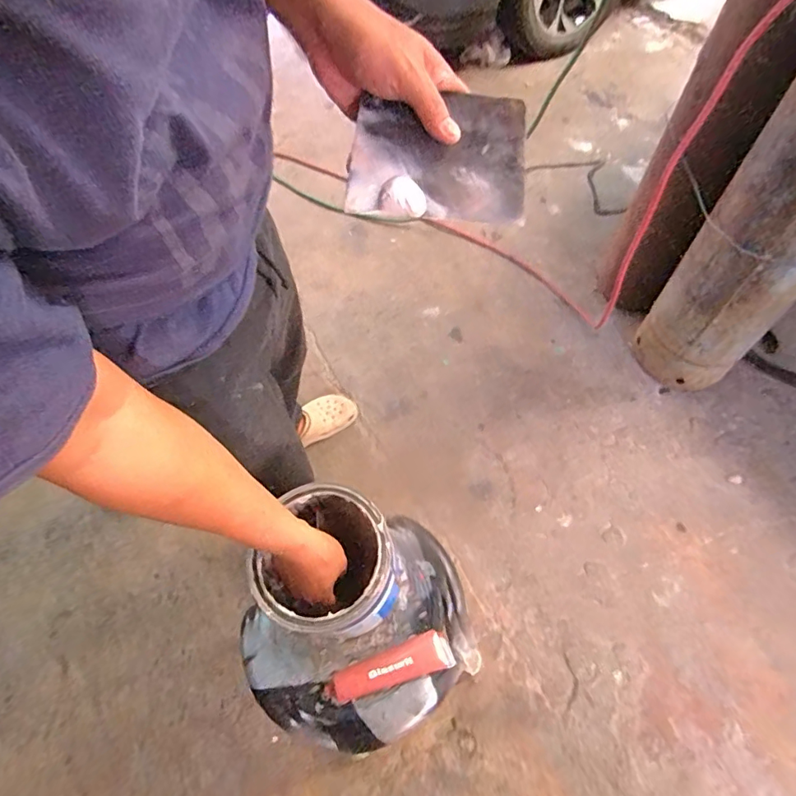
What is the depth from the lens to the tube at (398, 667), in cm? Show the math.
Opposite edges: (325, 689), (450, 646)
Actual size across the line of sight ≈ 17.6 cm
Apparent size = √((450 − 325)² + (689 − 646)²) = 132 px
Focal length ≈ 490 px
Depth = focal length × actual size ÷ apparent size = 490 × 17.6 ÷ 132 = 65.3 cm
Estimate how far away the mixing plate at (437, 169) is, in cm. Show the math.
Opposite edges: (348, 159), (525, 159)
Actual size across the line of sight ≈ 13.9 cm
Apparent size = 525 − 348 = 177 px
Depth = focal length × actual size ÷ apparent size = 490 × 13.9 ÷ 177 = 38.5 cm
